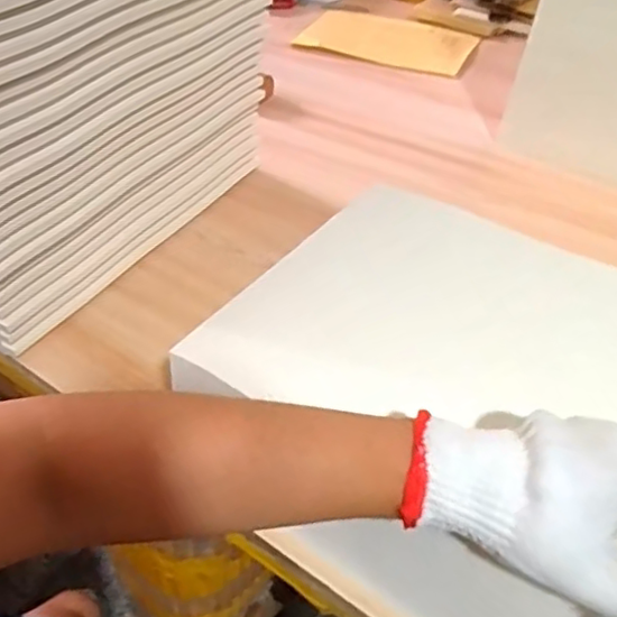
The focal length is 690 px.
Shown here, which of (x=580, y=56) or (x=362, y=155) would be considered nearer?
(x=580, y=56)

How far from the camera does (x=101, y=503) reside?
32.7cm

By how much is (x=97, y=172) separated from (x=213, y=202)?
0.673 feet

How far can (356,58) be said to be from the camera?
3.447 ft

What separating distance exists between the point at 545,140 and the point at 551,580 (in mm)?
639

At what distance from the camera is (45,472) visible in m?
0.320

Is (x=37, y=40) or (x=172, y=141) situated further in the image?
(x=172, y=141)

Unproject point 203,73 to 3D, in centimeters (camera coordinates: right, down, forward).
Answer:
(-9.8, -21.7, 62.2)

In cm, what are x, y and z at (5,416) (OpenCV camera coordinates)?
(-15.3, 5.4, 33.4)

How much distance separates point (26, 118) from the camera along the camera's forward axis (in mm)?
454

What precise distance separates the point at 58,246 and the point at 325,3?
874 millimetres

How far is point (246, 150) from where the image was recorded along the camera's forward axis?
29.90 inches

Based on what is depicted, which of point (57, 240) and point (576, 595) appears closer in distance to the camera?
point (576, 595)

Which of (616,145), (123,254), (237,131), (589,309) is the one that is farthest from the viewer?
(616,145)

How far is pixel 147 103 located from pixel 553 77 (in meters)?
0.484

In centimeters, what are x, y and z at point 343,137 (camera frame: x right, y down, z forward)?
(4.1, -22.1, 90.0)

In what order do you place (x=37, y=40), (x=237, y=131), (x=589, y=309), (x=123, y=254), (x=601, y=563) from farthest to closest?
(x=237, y=131), (x=123, y=254), (x=589, y=309), (x=37, y=40), (x=601, y=563)

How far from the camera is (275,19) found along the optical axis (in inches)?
44.50

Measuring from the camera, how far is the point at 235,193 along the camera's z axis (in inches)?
29.66

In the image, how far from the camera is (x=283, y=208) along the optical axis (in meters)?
0.727

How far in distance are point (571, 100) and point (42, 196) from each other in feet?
1.993

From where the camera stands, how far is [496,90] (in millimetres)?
992

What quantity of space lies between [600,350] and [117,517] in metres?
0.330
